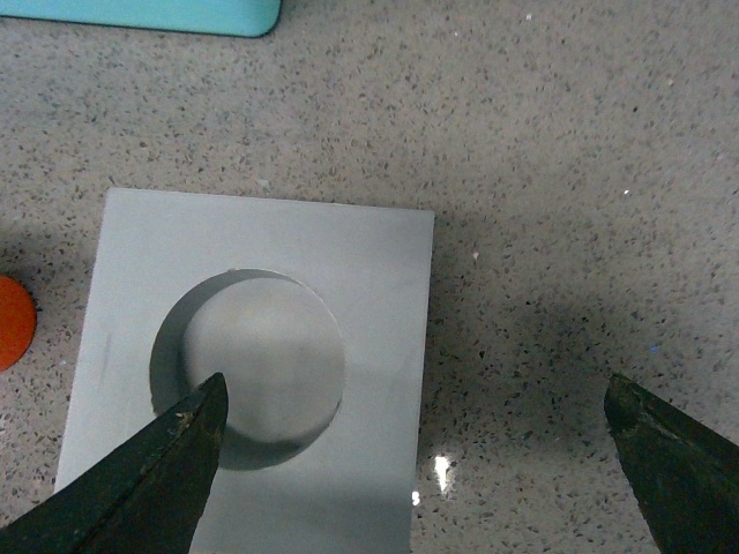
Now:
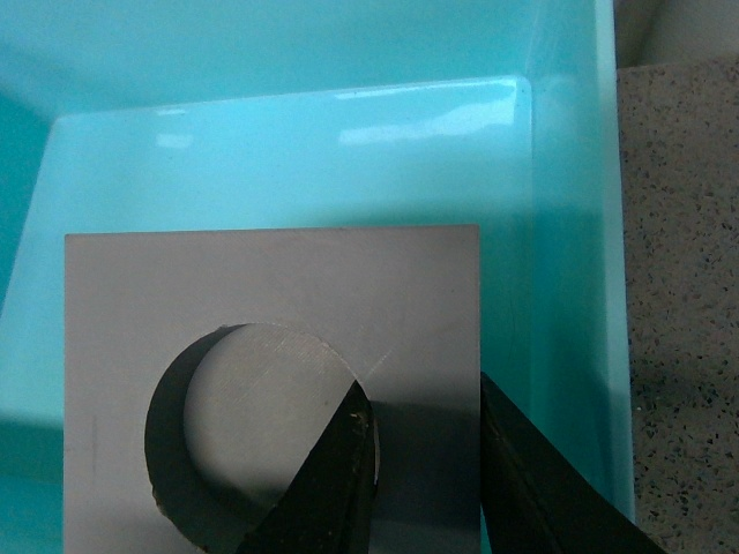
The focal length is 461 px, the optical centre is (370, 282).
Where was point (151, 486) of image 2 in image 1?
moved
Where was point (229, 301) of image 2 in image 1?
moved
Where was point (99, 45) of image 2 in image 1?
out of view
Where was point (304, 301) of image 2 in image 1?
moved
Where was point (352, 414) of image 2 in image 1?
on the gripper
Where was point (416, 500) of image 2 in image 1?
moved
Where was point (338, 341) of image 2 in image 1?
moved
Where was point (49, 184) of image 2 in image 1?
out of view
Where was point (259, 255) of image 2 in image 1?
moved
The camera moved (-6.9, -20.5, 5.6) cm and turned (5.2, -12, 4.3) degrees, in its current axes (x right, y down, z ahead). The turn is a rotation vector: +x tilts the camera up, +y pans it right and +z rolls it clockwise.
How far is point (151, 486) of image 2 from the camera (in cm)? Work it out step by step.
Same point in image 1: it moved, so can't triangulate
Depth by eye ≈ 9.5 cm
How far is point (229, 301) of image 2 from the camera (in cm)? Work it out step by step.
Same point in image 1: it moved, so can't triangulate
Depth by eye ≈ 9.4 cm
